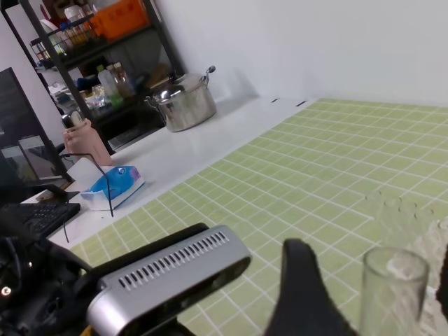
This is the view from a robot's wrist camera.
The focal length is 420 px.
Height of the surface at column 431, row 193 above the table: 0.0 centimetres
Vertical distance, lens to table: 37.8 centimetres
